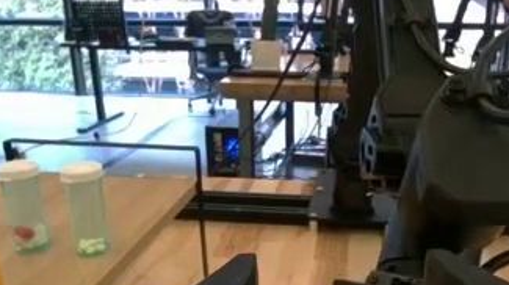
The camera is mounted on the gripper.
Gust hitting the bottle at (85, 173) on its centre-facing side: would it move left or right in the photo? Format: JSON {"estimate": "left"}
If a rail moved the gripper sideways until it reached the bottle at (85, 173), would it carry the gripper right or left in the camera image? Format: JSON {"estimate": "left"}
